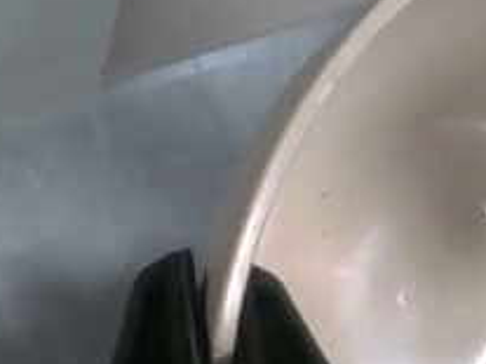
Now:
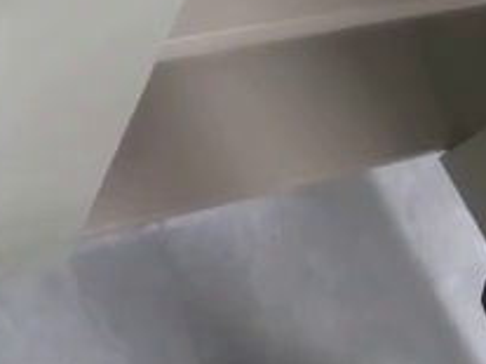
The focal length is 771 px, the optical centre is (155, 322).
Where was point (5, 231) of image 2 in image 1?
[15, 71]
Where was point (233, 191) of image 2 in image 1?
[277, 15]
